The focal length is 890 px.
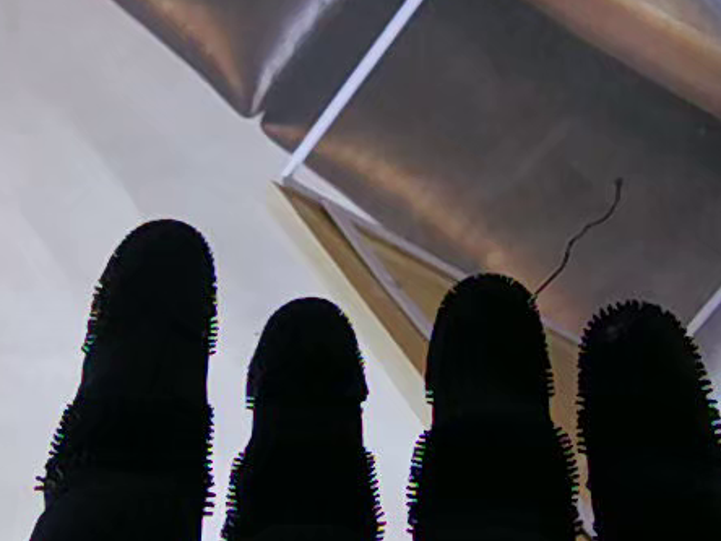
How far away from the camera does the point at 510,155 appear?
0.58m

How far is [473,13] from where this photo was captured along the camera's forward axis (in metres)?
0.60

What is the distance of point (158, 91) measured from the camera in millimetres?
694

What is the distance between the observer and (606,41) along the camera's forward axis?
1.856 feet

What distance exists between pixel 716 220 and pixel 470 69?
0.18 metres

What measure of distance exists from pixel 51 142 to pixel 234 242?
0.683ft

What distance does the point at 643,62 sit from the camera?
55.5 cm

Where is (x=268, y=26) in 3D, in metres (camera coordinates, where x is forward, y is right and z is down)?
(0.663, -0.071, -0.187)

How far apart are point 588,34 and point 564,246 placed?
0.14 meters

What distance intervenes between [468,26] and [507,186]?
0.382 feet

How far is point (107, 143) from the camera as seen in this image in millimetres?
707

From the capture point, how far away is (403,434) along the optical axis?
58.4 cm

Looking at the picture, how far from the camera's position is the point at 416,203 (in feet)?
1.97

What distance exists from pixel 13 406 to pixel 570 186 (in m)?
0.46

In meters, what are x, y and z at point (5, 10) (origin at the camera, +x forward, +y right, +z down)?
(0.776, -0.326, -0.238)

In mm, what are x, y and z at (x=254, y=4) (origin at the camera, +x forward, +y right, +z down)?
(672, -83, -208)

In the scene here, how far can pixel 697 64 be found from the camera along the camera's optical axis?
0.54m

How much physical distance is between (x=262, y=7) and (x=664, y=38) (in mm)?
296
